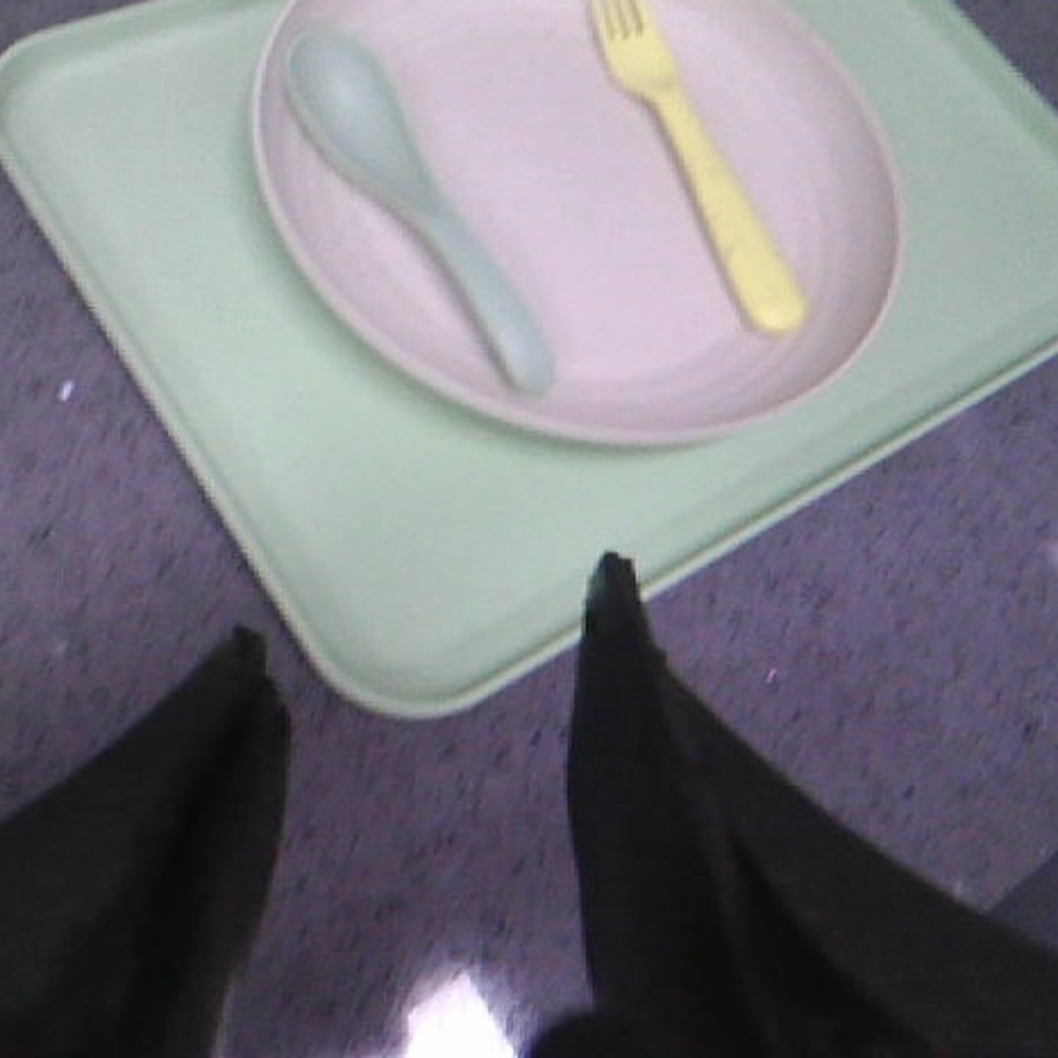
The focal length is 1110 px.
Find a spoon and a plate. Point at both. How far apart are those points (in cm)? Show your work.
Spoon: pixel (343, 98), depth: about 37.6 cm
Plate: pixel (555, 162), depth: about 40.3 cm
Offset in the image plane: about 7.5 cm
Depth offset = 40.3 - 37.6 = 2.7 cm
Distance = sqrt(offset in the image plane^2 + depth offset^2) = sqrt(7.5^2 + 2.7^2) = 8.0 cm
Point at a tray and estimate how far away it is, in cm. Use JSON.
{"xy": [423, 536], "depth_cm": 33.5}
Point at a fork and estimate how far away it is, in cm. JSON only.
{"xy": [641, 60], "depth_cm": 42.5}
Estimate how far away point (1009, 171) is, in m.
0.447
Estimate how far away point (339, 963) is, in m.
0.288
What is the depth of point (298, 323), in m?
0.355
